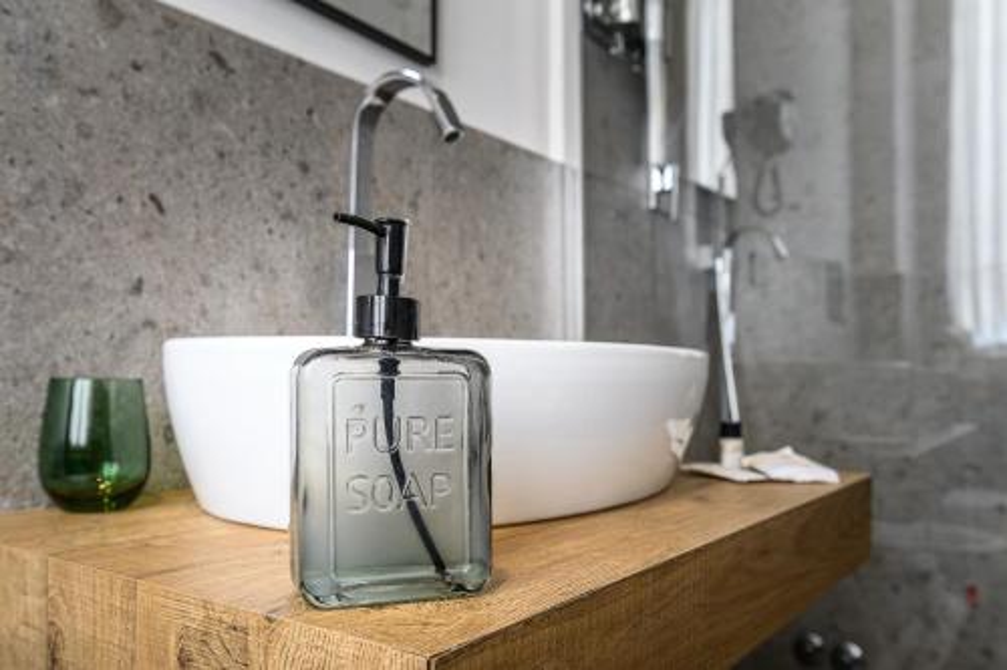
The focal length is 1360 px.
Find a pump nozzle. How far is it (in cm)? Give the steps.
Location: (389, 278)
Endpoints: (379, 220), (389, 339)
Span in pixels = √((389 - 379)² + (339 - 220)²) = 119 px
Actual span ≈ 6.2 cm
Distance from the camera = focal length · actual span / span in pixels = 1360 · 6.2 / 119 = 70.9 cm
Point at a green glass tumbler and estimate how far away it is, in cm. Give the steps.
Location: (95, 443)
Endpoints: (91, 510), (97, 379)
Span in pixels = √((97 - 91)² + (510 - 379)²) = 131 px
Actual span ≈ 8.7 cm
Distance from the camera = focal length · actual span / span in pixels = 1360 · 8.7 / 131 = 90.3 cm
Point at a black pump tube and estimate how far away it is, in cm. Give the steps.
Location: (399, 467)
Endpoints: (379, 361), (442, 578)
Span in pixels = √((442 - 379)² + (578 - 361)²) = 226 px
Actual span ≈ 11.7 cm
Distance from the camera = focal length · actual span / span in pixels = 1360 · 11.7 / 226 = 70.4 cm
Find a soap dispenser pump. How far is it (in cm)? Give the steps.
Location: (391, 455)
Endpoints: (387, 222), (391, 600)
Span in pixels = √((391 - 387)² + (600 - 222)²) = 378 px
Actual span ≈ 19.4 cm
Distance from the camera = focal length · actual span / span in pixels = 1360 · 19.4 / 378 = 69.8 cm
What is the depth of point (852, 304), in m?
1.522
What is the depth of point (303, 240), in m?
1.134
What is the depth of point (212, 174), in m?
1.051
